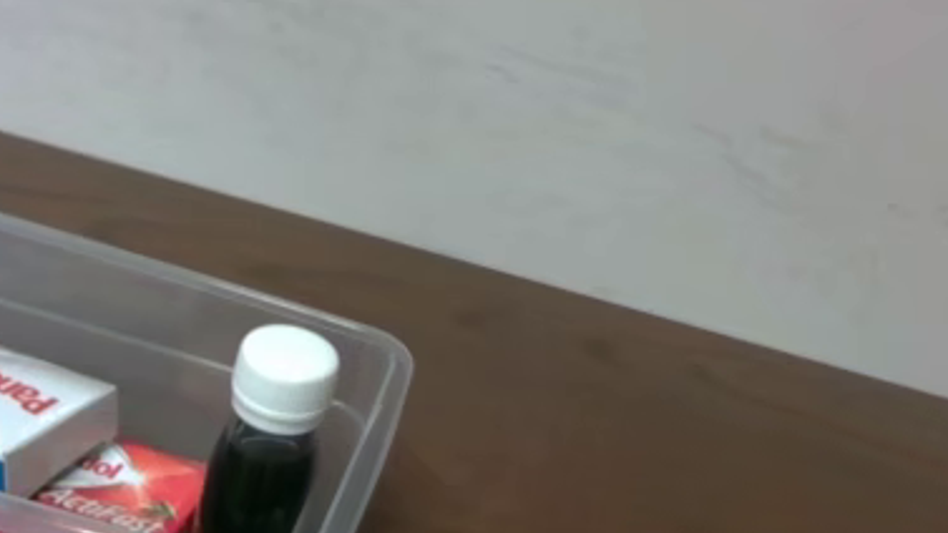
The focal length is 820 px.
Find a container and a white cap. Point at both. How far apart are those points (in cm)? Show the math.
Container: pixel (64, 297), depth: about 29.8 cm
White cap: pixel (287, 365), depth: about 23.5 cm
Difference across the image: about 10.1 cm
Depth difference = 29.8 - 23.5 = 6.3 cm
Distance = sqrt(difference across the image^2 + depth difference^2) = sqrt(10.1^2 + 6.3^2) = 11.9 cm
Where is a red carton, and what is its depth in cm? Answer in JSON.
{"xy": [129, 489], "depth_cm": 27.8}
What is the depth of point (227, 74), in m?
0.550
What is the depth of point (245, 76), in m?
0.550
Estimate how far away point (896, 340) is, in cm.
61.9
